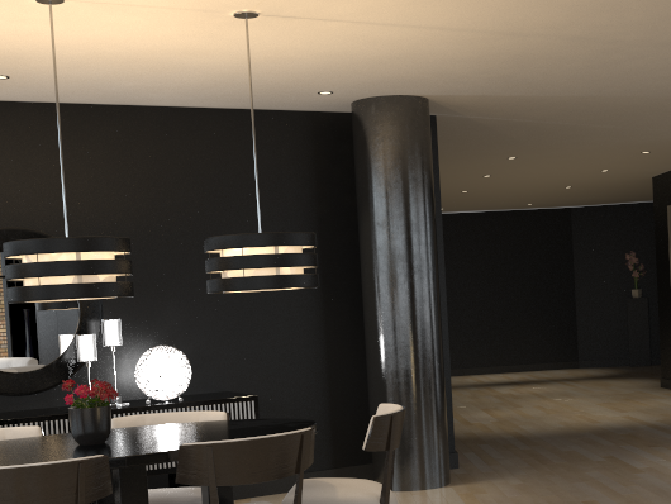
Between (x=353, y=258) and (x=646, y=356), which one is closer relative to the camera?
(x=353, y=258)

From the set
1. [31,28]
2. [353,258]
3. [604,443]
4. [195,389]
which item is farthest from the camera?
[604,443]

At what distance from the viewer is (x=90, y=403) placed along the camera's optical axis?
505 cm

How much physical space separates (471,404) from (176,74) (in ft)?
25.5

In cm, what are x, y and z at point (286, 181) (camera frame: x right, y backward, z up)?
(-34, -815, 50)

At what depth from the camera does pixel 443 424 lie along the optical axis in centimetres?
781

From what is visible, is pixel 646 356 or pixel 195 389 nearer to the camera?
pixel 195 389

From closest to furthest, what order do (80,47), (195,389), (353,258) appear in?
(80,47) < (195,389) < (353,258)

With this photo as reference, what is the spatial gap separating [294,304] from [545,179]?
21.7 ft

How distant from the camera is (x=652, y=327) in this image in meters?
18.3

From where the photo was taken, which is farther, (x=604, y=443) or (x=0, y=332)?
(x=604, y=443)

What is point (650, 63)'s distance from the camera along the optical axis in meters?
7.07

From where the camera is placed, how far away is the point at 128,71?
6.70m

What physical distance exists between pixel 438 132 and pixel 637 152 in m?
3.07

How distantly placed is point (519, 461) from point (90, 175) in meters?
3.88

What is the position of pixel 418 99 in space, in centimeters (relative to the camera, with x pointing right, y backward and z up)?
(58, -785, 105)

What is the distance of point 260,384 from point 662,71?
3.49m

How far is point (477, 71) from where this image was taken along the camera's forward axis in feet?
23.3

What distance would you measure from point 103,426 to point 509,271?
14.2 m

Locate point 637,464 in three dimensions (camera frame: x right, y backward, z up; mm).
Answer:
(2263, -8138, -1586)

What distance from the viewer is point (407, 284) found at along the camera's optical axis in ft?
25.3

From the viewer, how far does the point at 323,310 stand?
819 centimetres

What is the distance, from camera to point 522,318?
1866cm
